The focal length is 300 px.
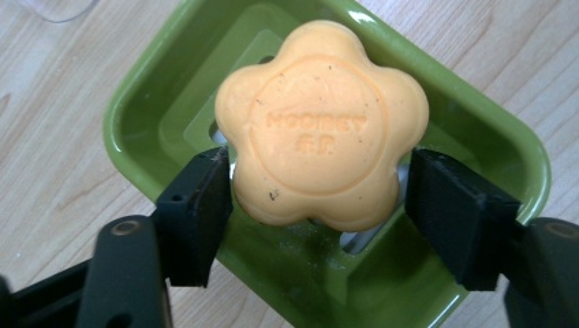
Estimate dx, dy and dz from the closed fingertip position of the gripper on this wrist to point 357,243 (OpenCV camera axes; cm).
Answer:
(1.6, 2.9, 0.3)

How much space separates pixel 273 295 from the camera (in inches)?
3.61

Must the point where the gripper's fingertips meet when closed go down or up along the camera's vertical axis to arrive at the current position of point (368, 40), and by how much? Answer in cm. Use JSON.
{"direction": "up", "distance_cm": 4.1}

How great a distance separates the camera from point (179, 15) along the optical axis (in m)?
0.10

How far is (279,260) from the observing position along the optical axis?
0.10 metres

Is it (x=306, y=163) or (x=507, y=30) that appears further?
(x=507, y=30)

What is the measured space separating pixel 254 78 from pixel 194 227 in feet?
0.13

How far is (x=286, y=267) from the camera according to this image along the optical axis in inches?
4.10

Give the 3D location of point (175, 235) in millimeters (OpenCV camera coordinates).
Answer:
(-25, 16, 66)

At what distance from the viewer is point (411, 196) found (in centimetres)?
9.3

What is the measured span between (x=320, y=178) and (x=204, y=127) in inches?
2.41

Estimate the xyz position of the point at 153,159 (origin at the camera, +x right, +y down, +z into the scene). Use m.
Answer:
(-0.049, -0.002, 0.107)

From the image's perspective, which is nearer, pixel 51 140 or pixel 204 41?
pixel 204 41

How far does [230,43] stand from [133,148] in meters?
0.05

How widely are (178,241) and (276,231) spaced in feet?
0.18

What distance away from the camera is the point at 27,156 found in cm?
14.4

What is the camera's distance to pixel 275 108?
72mm

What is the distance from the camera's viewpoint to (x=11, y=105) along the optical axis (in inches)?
5.70

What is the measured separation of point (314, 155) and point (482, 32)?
0.10 metres

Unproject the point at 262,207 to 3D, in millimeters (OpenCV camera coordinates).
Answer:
(-7, 11, 78)

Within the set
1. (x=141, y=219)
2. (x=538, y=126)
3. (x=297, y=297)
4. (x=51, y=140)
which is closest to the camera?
(x=141, y=219)

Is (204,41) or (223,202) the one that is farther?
(204,41)

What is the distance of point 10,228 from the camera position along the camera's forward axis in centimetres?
14.5

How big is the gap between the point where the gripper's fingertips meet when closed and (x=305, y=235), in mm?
27

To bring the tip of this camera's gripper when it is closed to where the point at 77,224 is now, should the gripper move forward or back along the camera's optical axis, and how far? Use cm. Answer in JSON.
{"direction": "forward", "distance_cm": 2.9}

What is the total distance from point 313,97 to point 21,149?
0.511ft

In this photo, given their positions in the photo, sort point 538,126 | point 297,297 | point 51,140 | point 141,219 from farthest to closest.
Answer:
point 51,140 → point 538,126 → point 297,297 → point 141,219
